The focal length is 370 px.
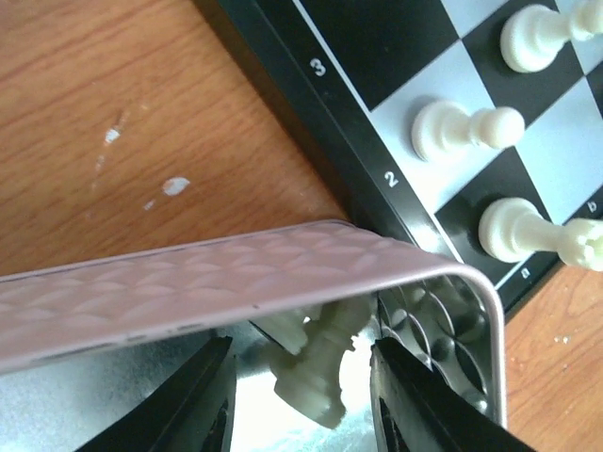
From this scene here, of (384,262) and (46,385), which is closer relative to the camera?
(384,262)

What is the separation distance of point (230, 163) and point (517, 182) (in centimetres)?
8.0

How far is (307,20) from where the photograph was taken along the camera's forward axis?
8.0 cm

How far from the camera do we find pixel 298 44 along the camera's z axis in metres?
0.08

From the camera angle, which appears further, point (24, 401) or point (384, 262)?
point (24, 401)

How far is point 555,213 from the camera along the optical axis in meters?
0.11

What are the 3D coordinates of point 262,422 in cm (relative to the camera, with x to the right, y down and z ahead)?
(-1.0, 5.5, 10.3)

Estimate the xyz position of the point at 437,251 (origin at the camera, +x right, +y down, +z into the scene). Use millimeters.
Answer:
(37, 7, 99)

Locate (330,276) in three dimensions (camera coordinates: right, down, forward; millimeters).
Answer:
(5, 8, 58)

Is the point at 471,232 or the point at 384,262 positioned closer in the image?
the point at 384,262

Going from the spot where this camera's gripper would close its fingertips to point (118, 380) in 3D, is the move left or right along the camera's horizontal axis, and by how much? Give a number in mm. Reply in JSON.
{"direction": "left", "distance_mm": 46}

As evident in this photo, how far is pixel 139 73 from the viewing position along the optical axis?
86 mm

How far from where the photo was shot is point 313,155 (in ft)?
0.31

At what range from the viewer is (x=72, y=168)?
8.4 cm

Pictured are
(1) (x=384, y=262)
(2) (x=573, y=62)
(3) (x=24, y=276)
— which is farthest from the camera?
(2) (x=573, y=62)

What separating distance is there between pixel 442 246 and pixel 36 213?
3.94 inches

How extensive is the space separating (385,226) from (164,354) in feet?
0.21

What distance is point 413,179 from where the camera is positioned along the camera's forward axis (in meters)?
0.09

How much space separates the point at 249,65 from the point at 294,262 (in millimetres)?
50

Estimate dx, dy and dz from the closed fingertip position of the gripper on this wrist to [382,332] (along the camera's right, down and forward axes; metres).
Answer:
(0.024, -0.003, 0.016)

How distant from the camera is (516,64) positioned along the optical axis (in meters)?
0.10

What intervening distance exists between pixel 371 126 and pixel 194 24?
0.05 m

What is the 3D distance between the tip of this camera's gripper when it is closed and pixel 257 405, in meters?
0.02

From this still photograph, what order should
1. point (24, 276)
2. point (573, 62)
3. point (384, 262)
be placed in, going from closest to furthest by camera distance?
point (384, 262) → point (24, 276) → point (573, 62)

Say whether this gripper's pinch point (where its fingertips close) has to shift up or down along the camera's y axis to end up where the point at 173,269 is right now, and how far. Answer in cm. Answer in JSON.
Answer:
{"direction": "up", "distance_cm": 2.6}

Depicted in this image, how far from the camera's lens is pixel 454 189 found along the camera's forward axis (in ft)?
0.32
